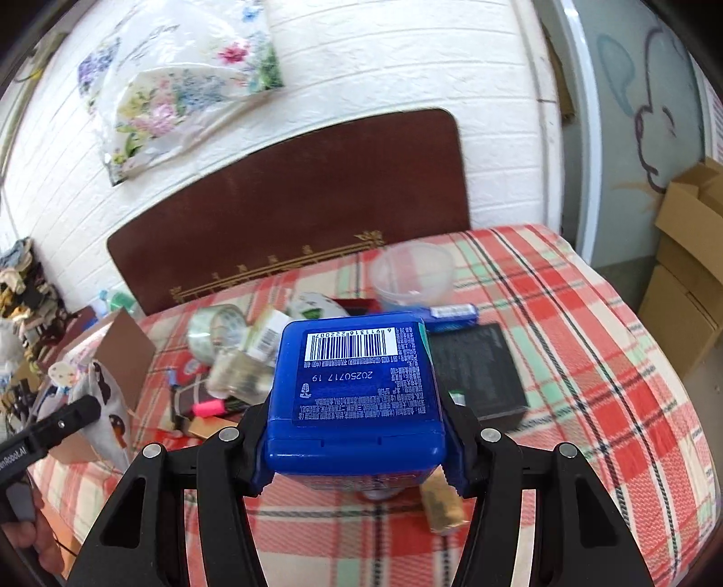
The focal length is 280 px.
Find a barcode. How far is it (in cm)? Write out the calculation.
Location: (375, 341)
Endpoints: (306, 348), (396, 341)
Size in pixels = √((396 − 306)² + (348 − 341)²) = 90 px
Physical size ≈ 3.2 cm
Depth = focal length × physical size / size in pixels = 280 × 3.2 / 90 = 10.0 cm
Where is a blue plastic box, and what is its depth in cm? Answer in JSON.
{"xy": [355, 414], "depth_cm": 7.9}
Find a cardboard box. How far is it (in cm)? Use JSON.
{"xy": [126, 359], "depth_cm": 35.5}
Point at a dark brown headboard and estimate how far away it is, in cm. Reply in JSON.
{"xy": [355, 186], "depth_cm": 44.3}
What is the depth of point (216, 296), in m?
0.535
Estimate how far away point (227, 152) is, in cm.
42.1
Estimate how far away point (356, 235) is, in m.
0.498
